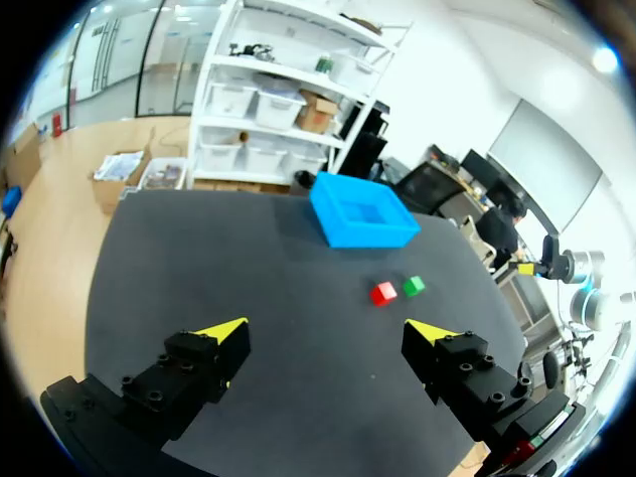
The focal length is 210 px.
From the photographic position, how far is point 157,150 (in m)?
1.523

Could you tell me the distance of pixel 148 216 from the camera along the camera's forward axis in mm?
282

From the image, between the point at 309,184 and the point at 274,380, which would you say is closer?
the point at 274,380

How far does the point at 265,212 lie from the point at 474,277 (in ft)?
2.308

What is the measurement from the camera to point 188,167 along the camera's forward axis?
124.0cm

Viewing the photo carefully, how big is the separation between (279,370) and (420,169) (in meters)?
1.324

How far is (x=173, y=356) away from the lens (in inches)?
2.57

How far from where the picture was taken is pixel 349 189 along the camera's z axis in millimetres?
518

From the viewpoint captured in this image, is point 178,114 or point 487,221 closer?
point 487,221

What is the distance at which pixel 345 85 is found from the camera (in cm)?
115.8

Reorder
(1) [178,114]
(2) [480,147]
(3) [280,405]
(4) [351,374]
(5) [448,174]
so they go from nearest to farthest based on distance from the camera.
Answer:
(3) [280,405] < (4) [351,374] < (5) [448,174] < (1) [178,114] < (2) [480,147]

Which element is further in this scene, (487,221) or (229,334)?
(487,221)

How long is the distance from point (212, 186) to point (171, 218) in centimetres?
127.7

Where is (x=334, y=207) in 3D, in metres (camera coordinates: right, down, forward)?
(0.030, -0.057, 0.390)

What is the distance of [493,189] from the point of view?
207.4 cm

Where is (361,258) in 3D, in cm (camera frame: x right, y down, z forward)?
(8.9, 4.0, 42.5)

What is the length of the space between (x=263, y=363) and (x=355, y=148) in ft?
5.854

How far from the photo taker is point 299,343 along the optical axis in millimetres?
258

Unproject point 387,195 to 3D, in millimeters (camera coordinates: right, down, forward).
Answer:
(190, -118, 552)

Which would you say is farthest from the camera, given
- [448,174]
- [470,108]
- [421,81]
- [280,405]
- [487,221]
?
[470,108]

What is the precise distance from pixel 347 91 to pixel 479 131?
8.057 feet

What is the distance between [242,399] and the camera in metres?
0.180

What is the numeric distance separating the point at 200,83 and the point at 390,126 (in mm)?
1886
